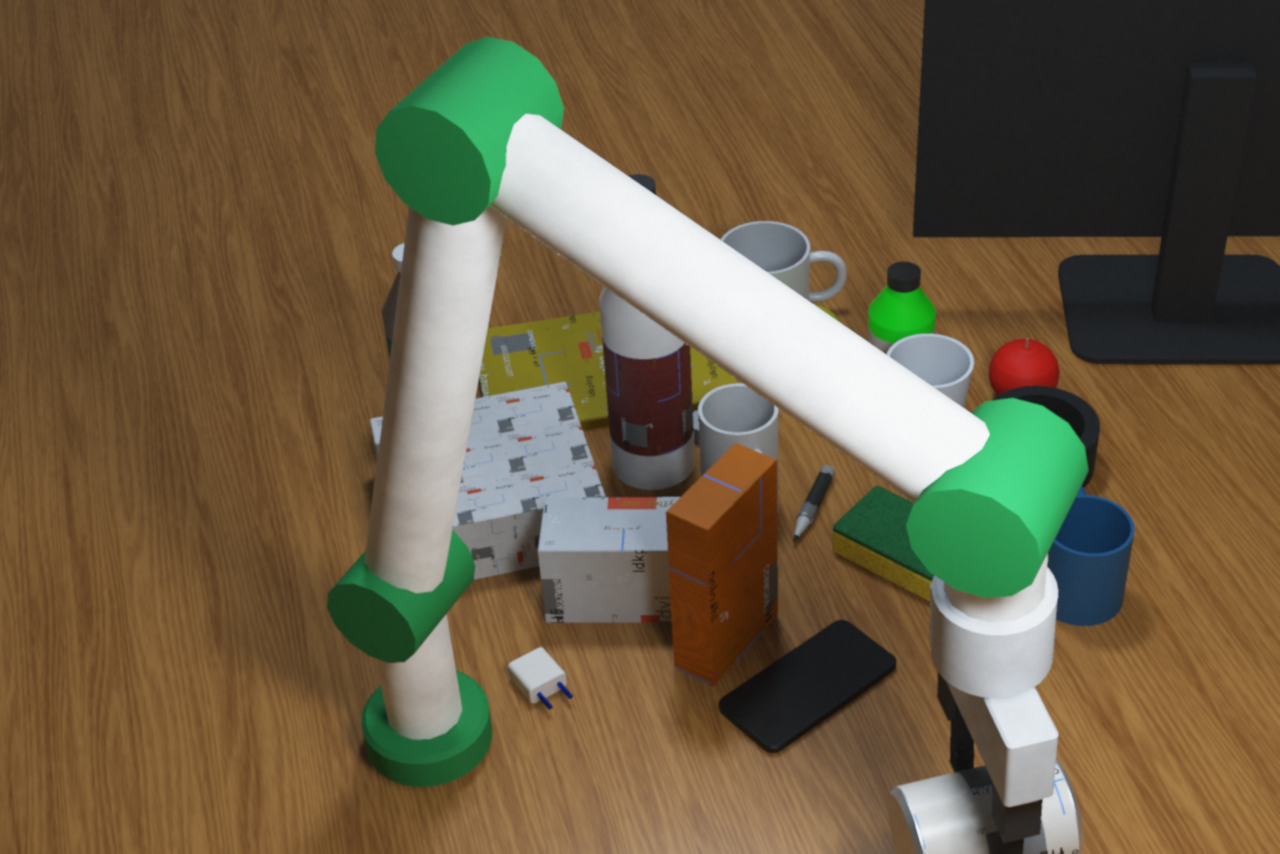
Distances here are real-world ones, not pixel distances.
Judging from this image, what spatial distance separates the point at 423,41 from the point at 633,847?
1.26 meters

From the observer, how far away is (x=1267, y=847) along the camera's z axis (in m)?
1.40

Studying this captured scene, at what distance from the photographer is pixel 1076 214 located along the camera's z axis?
181.4cm

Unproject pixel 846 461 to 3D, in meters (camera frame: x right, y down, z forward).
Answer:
(0.187, 0.031, 1.740)

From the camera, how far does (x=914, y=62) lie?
2276mm

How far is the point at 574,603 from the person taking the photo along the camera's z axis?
1.59 metres

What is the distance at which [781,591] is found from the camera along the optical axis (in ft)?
5.31

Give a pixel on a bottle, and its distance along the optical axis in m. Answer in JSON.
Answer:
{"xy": [646, 393], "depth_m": 1.651}

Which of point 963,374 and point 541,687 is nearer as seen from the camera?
point 541,687

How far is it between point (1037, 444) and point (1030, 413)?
2.3 centimetres

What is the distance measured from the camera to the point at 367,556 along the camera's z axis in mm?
1363

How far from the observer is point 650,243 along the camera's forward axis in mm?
1052

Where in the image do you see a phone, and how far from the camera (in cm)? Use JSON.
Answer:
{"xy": [806, 685], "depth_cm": 152.6}

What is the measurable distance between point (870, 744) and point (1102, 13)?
67.6cm

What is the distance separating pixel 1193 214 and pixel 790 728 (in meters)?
0.65

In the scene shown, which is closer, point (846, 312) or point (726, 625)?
point (726, 625)

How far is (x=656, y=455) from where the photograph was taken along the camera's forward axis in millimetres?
1697

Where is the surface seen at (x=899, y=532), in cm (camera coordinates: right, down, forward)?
(22.0, 8.9, 162.2)
